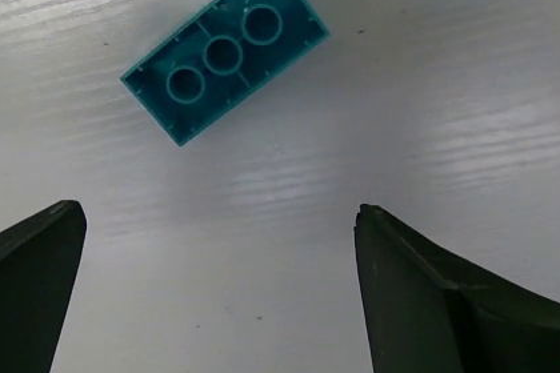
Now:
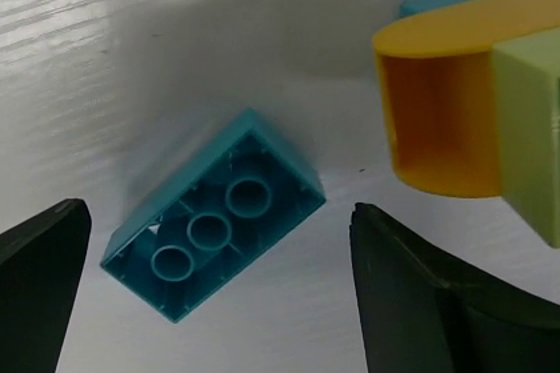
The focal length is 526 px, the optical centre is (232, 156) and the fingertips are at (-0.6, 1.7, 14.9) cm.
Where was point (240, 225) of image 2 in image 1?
[251, 53]
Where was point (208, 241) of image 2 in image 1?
[220, 65]
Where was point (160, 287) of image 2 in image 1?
[172, 107]
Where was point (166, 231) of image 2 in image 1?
[183, 50]
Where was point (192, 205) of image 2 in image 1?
[209, 29]
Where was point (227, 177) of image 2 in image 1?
[245, 3]
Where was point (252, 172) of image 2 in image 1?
[268, 1]
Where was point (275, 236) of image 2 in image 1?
[281, 65]
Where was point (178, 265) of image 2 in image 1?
[190, 87]
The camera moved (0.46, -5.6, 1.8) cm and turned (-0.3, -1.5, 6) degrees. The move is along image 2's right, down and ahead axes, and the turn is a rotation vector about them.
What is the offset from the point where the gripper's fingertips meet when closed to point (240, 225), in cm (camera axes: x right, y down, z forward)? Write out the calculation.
Same point in image 1: (251, 53)
Lens distortion: small
Without the rotation = (251, 53) rotated by (0.3, 1.5, -6) degrees = (254, 48)
Parallax in y = 48 − 225 = -177 px
Pixels from centre = 48 − 156 = -108 px
Depth = (focal length × move down − pixels from centre × move ahead) / parallax = (526 × (-5.6) − (-108) × 1.8) / (-177) = (-2945.6 − (-194.4)) / (-177) = -2751.2 / (-177) = 15.5 cm
Right of the camera = (x − centre x) × depth / focal length = (240 − 232) × 15.5 / 526 = 0.2 cm
Down from the camera = (y − centre y) × depth / focal length = (225 − 156) × 15.5 / 526 = 2.0 cm
Offset = (right, down, depth) − fingertips = (0.2, 2.0, 15.5) − (-0.6, 1.7, 14.9) = (0.8, 0.3, 0.6) cm
Would closing now pinch that exact spot? yes
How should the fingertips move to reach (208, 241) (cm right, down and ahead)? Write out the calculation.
Same point in image 1: (220, 65)
Lens distortion: small
Without the rotation = (220, 65) rotated by (0.3, 1.5, -6) degrees = (224, 63)
Parallax in y = 63 − 241 = -178 px
Pixels from centre = 63 − 156 = -93 px
Depth = (focal length × move down − pixels from centre × move ahead) / parallax = (526 × (-5.6) − (-93) × 1.8) / (-178) = (-2945.6 − (-167.4)) / (-178) = -2778.2 / (-178) = 15.6 cm
Right of the camera = (x − centre x) × depth / focal length = (208 − 232) × 15.6 / 526 = -0.7 cm
Down from the camera = (y − centre y) × depth / focal length = (241 − 156) × 15.6 / 526 = 2.5 cm
Offset = (right, down, depth) − fingertips = (-0.7, 2.5, 15.6) − (-0.6, 1.7, 14.9) = (-0.1, 0.8, 0.7) cm
Would closing now pinch that exact spot? maybe
